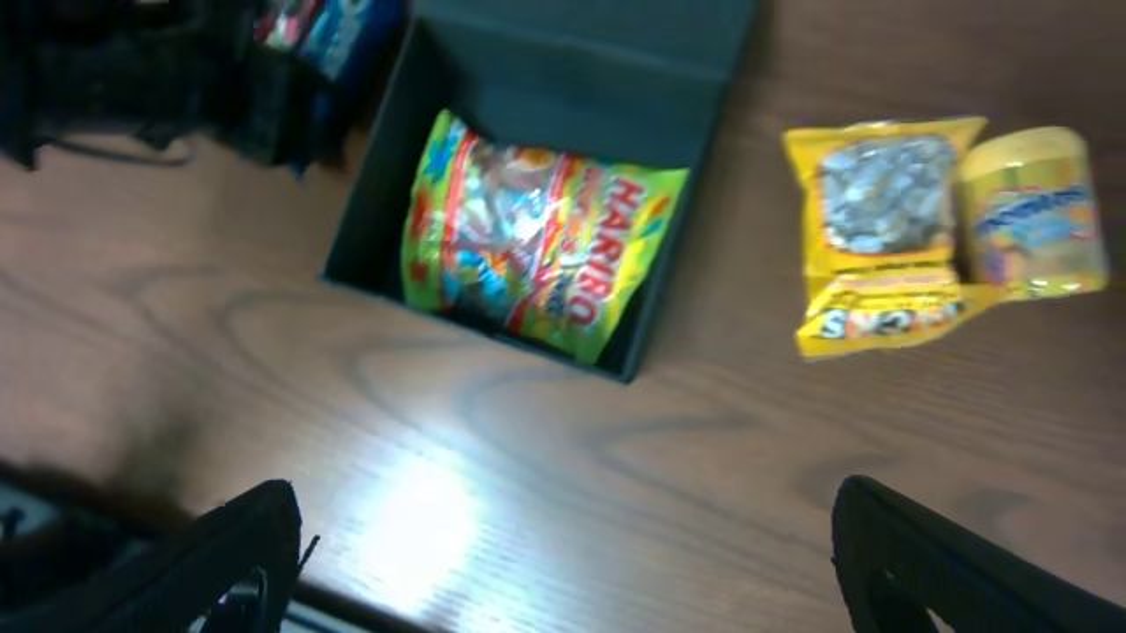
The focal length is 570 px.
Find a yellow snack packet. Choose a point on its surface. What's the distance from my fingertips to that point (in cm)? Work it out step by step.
Where the fingertips would meet: pixel (556, 523), depth ≈ 9.5 cm
Yellow snack packet: pixel (873, 167), depth ≈ 34.3 cm
Forward = object depth - fingertip depth = 34.3 - 9.5 = 24.8 cm
Right of the fingertips ≈ 19.1 cm
Down from the fingertips ≈ -12.3 cm
Distance = √(forward² + right² + down²) = √(24.8² + 19.1² + (-12.3)²) = 33.6 cm
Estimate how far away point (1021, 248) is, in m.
0.309
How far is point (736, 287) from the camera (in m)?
0.383
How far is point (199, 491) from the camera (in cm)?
43.2
